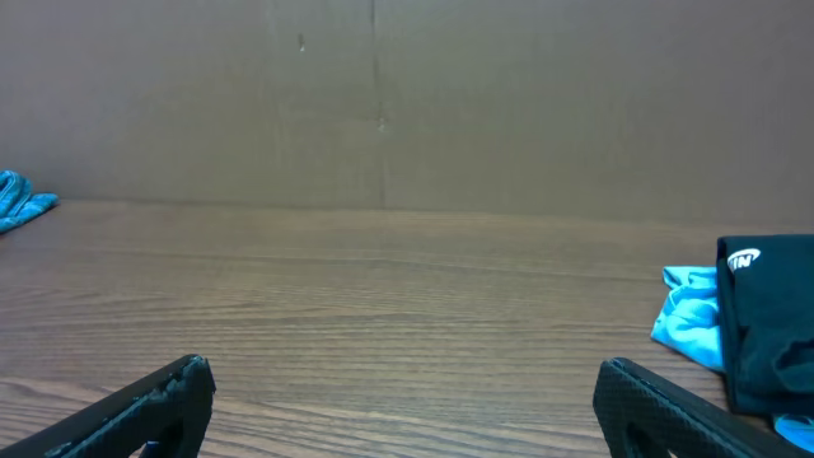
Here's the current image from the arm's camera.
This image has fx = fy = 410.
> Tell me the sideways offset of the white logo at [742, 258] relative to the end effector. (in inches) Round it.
It comes to 11 inches to the right.
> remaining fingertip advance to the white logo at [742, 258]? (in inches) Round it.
Something like 9 inches.
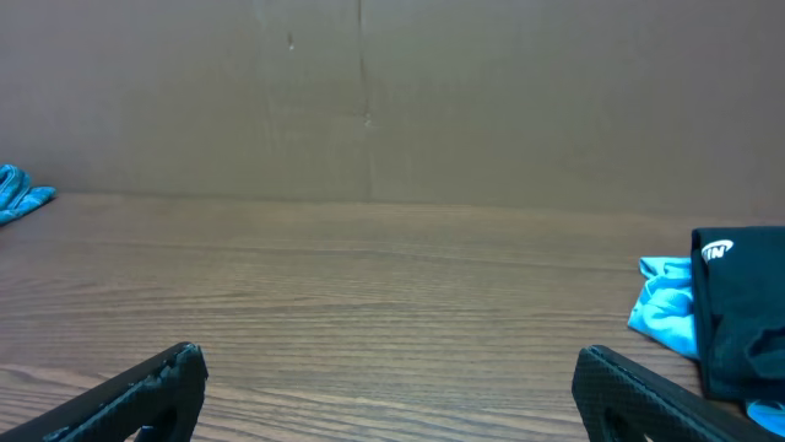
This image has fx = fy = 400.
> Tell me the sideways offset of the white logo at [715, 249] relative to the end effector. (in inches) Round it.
It comes to 11 inches to the right.
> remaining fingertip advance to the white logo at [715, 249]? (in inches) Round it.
Something like 9 inches.
